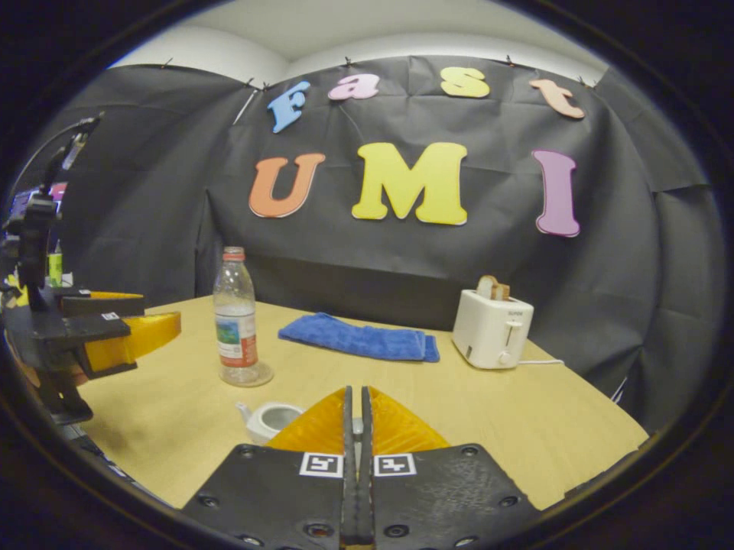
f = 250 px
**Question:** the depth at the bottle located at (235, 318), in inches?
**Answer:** approx. 12.3 in

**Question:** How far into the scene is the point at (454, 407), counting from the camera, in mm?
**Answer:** approx. 321 mm

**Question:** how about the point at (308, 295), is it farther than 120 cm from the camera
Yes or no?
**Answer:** no

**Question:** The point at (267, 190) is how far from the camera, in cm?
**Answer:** approx. 85.7 cm

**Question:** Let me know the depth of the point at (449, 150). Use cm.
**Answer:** approx. 68.4 cm

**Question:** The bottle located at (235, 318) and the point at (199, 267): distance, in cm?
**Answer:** approx. 77.1 cm

